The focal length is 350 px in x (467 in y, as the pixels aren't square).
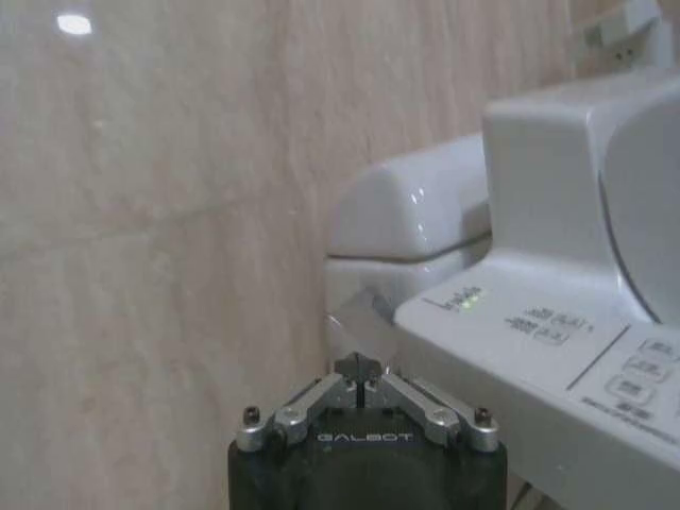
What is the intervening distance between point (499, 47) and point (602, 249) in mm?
461

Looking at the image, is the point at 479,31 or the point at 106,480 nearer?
the point at 106,480

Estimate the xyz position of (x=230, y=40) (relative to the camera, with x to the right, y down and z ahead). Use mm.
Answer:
(-112, -162, 335)

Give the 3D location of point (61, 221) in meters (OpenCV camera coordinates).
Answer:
(-0.217, -0.023, 0.261)

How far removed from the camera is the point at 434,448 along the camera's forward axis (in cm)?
12.8

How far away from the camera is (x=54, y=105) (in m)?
0.264

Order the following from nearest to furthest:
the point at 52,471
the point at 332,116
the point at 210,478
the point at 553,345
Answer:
the point at 553,345
the point at 52,471
the point at 210,478
the point at 332,116

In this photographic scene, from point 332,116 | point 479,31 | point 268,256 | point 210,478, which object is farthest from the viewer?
point 479,31

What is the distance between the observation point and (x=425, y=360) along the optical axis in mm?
189

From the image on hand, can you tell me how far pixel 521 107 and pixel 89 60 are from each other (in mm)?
326

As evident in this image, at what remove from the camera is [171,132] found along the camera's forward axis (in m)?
0.305

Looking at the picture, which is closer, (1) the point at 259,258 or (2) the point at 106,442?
(2) the point at 106,442

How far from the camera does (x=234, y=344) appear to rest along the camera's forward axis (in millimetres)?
317

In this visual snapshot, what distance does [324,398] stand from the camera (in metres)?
0.155

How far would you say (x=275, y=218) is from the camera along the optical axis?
350 mm

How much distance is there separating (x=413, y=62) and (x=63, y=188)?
399mm

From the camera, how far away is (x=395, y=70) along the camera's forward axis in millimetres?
442

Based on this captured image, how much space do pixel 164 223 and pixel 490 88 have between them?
489 millimetres

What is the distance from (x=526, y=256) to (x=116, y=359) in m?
0.312

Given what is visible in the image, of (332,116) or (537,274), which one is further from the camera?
(332,116)

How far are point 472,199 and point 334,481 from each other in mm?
230

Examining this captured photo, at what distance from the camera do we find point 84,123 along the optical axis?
0.272m

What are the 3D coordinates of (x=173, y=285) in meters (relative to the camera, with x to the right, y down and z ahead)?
(-0.148, 0.016, 0.297)
